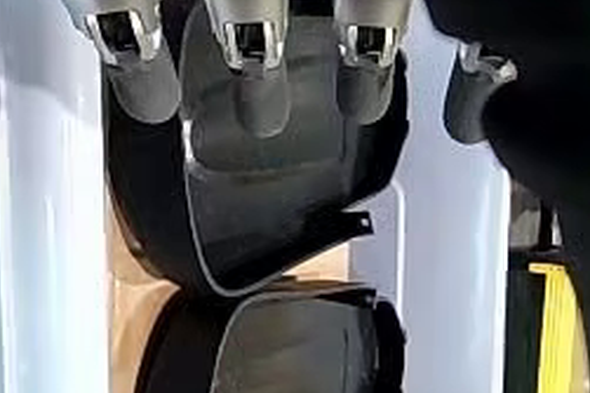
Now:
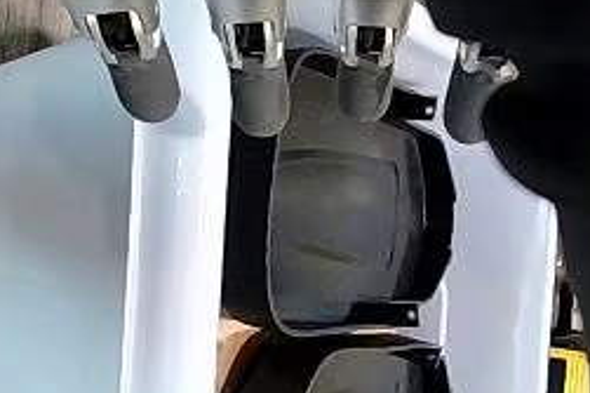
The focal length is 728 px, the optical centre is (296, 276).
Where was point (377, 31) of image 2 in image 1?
on the gripper
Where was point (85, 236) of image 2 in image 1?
out of view
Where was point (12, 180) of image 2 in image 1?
out of view
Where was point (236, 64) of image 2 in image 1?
on the gripper
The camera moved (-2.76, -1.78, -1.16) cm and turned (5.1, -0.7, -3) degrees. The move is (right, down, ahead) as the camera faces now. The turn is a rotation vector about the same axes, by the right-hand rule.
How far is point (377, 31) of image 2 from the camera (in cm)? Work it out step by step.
Same point in image 1: it moves with the camera, so can't triangulate
Depth by eye ≈ 15.6 cm
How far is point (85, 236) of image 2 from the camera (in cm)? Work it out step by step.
Same point in image 1: out of view, so can't triangulate
Depth by eye ≈ 26.4 cm
